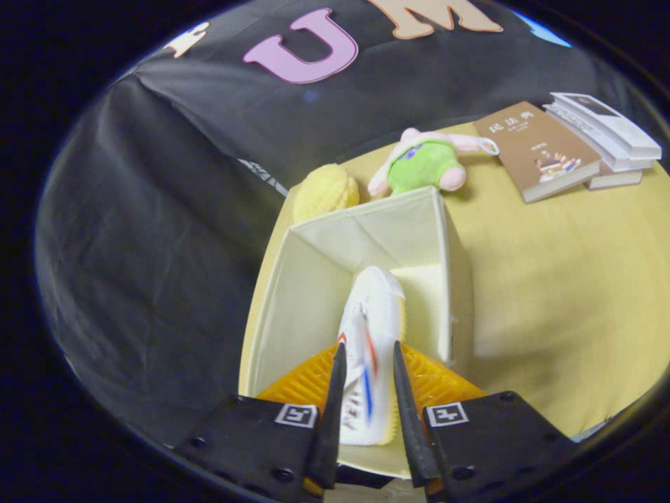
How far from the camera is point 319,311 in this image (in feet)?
1.063

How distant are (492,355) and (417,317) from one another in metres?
0.129

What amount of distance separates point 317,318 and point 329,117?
0.686 meters

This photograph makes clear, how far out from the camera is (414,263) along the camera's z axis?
329mm

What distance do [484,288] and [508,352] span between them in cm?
11.4

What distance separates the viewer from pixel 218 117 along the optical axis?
62.8cm

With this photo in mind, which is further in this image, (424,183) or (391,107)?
(391,107)

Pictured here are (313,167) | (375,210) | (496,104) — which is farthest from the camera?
(313,167)

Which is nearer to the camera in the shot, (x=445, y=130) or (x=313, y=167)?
(x=445, y=130)

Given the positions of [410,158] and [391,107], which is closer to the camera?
[410,158]

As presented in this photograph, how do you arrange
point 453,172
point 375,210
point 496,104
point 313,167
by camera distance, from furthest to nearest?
point 313,167 → point 496,104 → point 453,172 → point 375,210

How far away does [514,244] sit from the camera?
263mm

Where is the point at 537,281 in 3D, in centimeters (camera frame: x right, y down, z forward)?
(27.2, 4.5, 21.8)

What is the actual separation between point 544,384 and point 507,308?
0.469 feet

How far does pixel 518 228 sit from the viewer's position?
26.7 cm

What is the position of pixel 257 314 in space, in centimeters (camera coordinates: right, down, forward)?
(-22.2, 19.3, 59.0)

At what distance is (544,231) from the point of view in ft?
0.769

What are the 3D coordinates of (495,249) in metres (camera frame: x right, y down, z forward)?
(0.238, -0.005, 0.281)

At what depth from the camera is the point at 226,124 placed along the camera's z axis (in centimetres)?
65.6

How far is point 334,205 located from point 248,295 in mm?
487

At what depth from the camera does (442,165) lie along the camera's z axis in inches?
12.03

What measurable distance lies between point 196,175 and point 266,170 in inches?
11.80

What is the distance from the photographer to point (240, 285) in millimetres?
724
